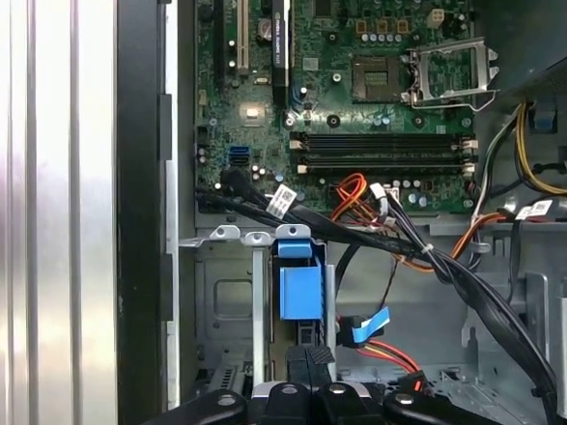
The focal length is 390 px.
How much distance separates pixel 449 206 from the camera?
33.9 cm

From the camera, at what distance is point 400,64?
340 mm

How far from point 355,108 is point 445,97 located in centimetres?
7.5

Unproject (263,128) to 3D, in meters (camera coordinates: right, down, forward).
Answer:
(-0.018, -0.073, 0.335)

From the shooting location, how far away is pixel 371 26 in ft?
1.118

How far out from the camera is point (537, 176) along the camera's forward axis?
0.349 m

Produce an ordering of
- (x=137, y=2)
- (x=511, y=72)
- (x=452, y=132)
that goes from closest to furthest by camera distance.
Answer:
(x=137, y=2), (x=511, y=72), (x=452, y=132)

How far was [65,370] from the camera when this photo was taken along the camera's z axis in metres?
0.344

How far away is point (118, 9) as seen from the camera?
177 millimetres

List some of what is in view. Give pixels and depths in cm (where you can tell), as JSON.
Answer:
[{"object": "motherboard", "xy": [361, 97], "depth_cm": 33.8}, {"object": "loose blue flat connector", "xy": [366, 326]}]

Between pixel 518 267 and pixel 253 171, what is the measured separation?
21.3cm

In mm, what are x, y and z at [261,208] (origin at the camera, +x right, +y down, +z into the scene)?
(-16, -3, 273)

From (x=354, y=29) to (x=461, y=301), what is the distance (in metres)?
0.266

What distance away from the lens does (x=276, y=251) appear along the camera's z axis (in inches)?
7.87

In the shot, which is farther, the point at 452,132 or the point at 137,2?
the point at 452,132

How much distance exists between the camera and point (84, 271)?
1.141 ft

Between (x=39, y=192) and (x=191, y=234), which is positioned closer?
(x=191, y=234)

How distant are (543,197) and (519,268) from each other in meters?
0.096
